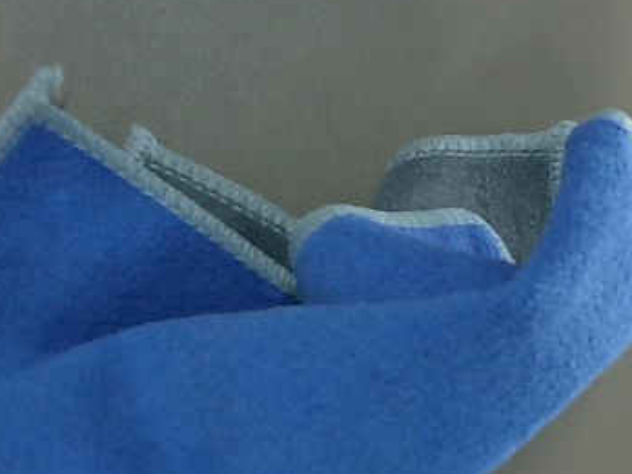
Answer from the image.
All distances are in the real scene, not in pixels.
point-to-point distance pixel column 618, row 42–pixel column 35, row 454 ... 208 mm
towel (x, y) ... column 286, row 403
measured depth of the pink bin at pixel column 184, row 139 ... Pink bin not visible
pixel column 108, row 177 depth ... 234 mm
